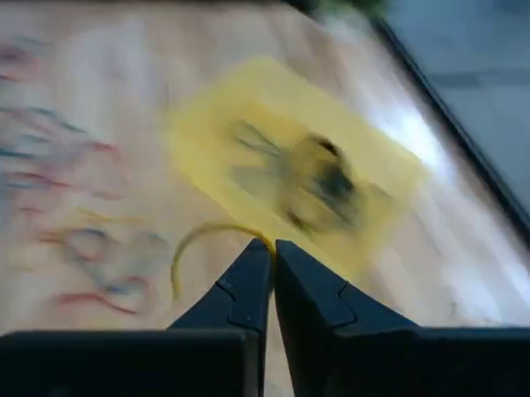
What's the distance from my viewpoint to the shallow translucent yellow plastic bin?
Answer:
0.473 meters
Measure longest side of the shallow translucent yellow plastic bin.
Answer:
0.274 meters
